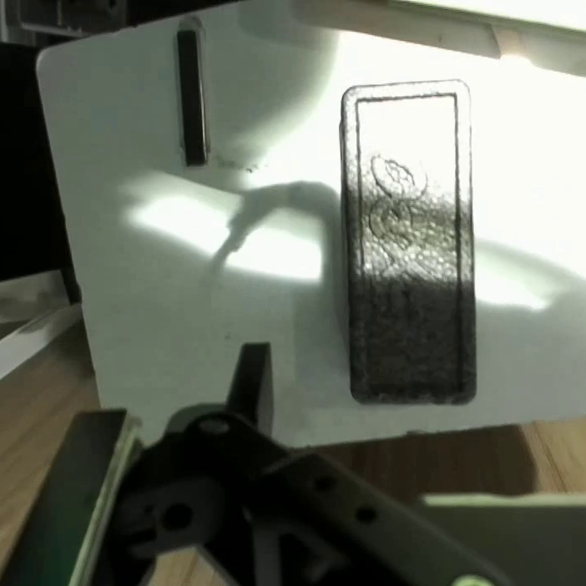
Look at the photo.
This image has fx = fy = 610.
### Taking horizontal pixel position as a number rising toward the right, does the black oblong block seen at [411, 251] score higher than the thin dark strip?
yes

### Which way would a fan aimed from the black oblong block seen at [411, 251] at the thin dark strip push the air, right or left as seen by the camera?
left

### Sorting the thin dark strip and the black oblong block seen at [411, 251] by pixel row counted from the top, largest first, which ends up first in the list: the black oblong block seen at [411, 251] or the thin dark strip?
the black oblong block

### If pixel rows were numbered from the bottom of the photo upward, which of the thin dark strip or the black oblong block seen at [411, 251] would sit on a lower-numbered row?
the black oblong block

